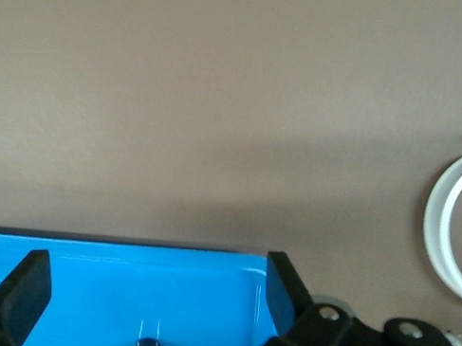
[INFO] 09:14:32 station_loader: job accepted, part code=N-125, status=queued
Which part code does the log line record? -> The log line records part code N-125.
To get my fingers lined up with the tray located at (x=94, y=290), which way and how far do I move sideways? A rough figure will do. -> 0.07 meters to the left
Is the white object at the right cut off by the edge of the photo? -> Yes, only part of its curved shape is in view.
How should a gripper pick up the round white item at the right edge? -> Move the camera to bring it fully into view first, then grip it gently by its rim.
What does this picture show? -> A plain beige-brown surface with part of a blue tray-like container at the bottom left, a curved white object at the right edge, and black gripper parts along the bottom.
